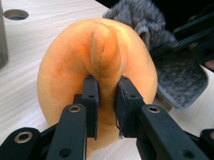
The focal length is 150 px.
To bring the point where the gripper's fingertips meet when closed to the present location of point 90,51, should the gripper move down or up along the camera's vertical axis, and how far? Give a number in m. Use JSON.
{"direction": "up", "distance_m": 0.025}

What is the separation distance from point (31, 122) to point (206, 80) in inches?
8.52

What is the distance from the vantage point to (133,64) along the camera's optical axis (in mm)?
110

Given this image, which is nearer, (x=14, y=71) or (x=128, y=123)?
(x=128, y=123)

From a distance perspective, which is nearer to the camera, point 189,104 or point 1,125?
point 1,125

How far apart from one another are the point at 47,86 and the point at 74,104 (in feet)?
0.144

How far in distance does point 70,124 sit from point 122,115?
3.3 centimetres

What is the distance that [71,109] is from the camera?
70 mm

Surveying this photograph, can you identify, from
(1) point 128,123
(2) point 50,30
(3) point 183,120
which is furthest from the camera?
(2) point 50,30

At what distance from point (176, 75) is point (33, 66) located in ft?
0.669

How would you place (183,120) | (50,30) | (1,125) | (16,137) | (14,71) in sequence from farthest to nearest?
(50,30) > (183,120) > (14,71) > (1,125) > (16,137)

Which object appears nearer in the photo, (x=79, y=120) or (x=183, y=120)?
(x=79, y=120)

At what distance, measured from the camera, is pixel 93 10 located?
40.4 centimetres

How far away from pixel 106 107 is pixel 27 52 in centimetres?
20.0

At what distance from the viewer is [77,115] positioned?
0.213ft

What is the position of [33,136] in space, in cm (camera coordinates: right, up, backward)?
(-2.9, -2.2, -5.4)

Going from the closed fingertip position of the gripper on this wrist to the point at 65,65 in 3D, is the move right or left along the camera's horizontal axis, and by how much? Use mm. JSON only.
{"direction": "left", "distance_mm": 28}

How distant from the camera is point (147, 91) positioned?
12.1cm

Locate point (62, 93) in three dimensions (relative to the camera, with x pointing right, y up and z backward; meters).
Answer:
(-0.032, -0.009, -0.103)

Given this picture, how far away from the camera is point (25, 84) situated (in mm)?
193

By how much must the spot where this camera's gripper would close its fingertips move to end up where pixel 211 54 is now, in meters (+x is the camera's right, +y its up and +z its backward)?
(0.092, 0.029, -0.023)

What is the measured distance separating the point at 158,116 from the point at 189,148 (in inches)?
0.76

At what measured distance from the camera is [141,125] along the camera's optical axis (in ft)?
0.240

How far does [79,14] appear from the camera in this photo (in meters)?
0.365

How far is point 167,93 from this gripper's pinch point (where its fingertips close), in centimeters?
11.2

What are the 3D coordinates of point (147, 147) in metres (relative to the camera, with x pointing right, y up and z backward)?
(0.018, -0.031, -0.069)

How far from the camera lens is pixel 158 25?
0.169 meters
